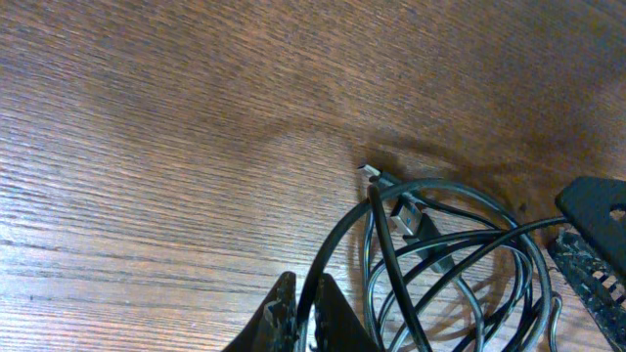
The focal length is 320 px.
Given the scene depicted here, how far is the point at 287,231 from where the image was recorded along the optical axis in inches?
5.25

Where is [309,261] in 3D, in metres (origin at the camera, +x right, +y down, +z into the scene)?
(-0.002, 0.037, 0.140)

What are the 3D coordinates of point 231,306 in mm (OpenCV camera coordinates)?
(-36, 57, 138)

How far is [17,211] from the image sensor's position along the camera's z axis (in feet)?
0.36

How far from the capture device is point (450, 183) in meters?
0.14

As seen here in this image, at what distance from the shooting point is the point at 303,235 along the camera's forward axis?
5.33 inches

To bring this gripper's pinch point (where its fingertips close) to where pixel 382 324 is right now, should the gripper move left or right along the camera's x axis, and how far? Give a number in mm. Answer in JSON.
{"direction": "right", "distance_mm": 34}

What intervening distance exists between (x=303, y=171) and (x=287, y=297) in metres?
0.06

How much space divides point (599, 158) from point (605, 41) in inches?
2.23

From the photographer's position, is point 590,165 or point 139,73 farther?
point 590,165

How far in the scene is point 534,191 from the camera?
156mm

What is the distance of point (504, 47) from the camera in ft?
0.43

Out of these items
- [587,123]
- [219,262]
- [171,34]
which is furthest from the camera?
[587,123]

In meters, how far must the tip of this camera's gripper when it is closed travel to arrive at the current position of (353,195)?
0.05

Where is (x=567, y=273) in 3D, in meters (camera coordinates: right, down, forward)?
(0.127, 0.049, 0.158)

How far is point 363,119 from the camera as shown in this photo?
0.416 feet

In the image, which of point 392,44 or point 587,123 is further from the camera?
point 587,123

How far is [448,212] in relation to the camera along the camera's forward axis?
146mm

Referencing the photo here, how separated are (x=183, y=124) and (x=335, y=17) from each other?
6.7 centimetres

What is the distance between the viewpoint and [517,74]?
0.14 meters

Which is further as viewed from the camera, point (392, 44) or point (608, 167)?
point (608, 167)

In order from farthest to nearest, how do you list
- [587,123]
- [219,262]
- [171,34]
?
[587,123], [219,262], [171,34]

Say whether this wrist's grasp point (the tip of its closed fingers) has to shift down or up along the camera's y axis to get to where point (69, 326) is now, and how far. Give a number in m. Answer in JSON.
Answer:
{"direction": "down", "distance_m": 0.025}

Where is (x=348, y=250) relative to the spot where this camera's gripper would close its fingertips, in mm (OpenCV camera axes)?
(17, 0, 47)

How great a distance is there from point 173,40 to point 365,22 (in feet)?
0.22

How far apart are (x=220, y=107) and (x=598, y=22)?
0.17 meters

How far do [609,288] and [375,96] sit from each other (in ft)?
0.47
